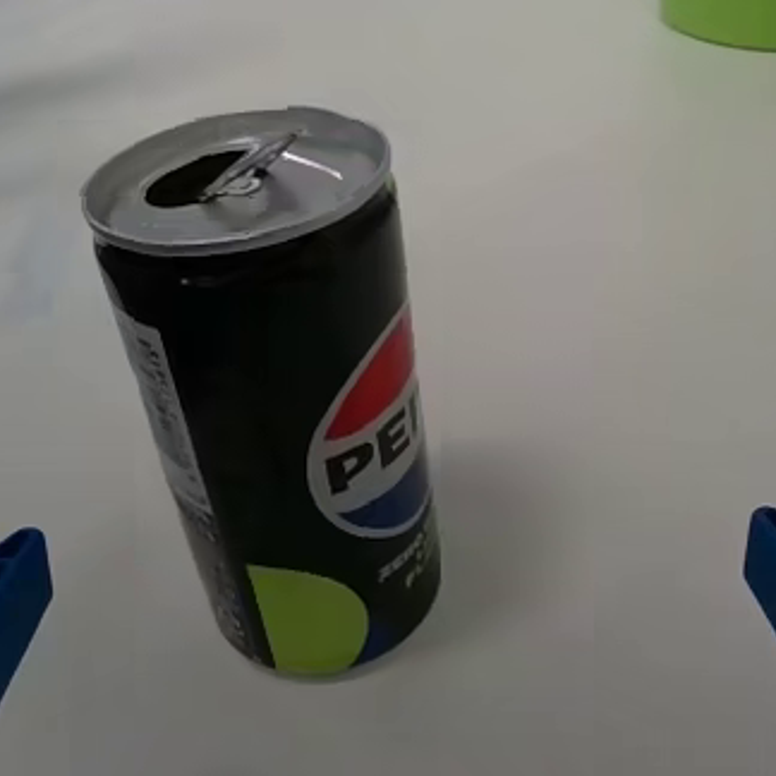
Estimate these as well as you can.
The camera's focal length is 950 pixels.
At full length, the can measures close to 11.4 centimeters.
The real-world width of the can is close to 4.7 centimeters.
